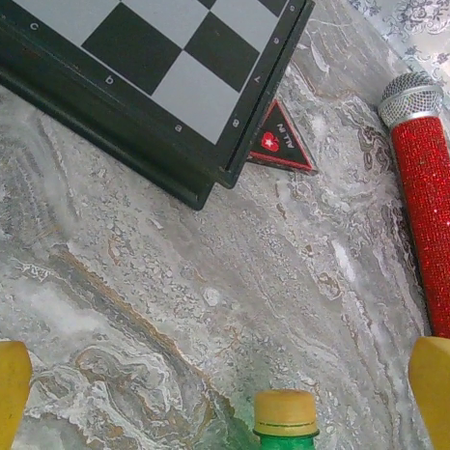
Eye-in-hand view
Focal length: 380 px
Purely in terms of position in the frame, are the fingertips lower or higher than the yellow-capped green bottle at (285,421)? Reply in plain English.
The fingertips are higher in the frame.
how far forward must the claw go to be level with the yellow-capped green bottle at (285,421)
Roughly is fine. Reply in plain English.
Close to 5 cm.
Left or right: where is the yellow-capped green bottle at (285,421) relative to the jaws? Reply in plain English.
Right, as far as I can tell.
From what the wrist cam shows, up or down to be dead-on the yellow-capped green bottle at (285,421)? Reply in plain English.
Down, in the image.
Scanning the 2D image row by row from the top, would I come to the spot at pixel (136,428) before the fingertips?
No.
